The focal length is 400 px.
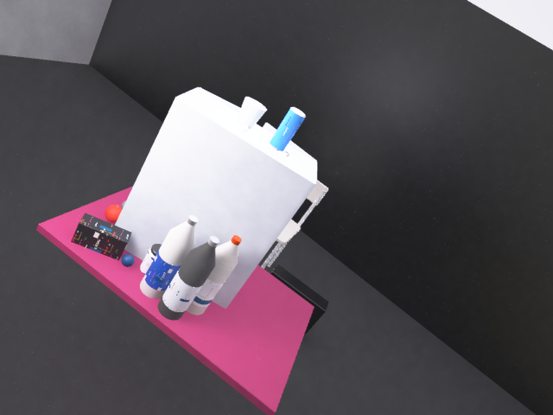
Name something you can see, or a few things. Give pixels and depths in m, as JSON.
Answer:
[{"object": "can", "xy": [287, 129], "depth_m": 1.227}, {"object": "box", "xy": [101, 236], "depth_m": 1.254}, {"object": "bottle", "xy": [217, 275], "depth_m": 1.236}]

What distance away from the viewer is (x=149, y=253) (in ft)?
4.257

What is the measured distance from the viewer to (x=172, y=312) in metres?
1.220

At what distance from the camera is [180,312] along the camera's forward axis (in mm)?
1230

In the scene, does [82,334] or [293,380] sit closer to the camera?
[82,334]

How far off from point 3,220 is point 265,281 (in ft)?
5.321

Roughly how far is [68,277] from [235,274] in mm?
1291

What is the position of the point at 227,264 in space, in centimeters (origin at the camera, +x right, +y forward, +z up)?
(-15.2, 122.1, -17.4)

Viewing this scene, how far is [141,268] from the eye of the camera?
1.323 meters

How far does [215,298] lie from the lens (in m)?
1.407

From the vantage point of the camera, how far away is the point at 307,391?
249.6cm

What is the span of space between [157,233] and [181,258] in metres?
0.183

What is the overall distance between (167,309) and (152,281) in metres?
0.098

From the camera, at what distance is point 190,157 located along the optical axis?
1206 mm

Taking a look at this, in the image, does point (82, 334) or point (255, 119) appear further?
point (82, 334)

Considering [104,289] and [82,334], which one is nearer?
[82,334]

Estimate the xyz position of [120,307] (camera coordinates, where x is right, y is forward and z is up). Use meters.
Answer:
(-0.877, 2.186, -0.560)

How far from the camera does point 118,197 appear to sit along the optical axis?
158.6 cm
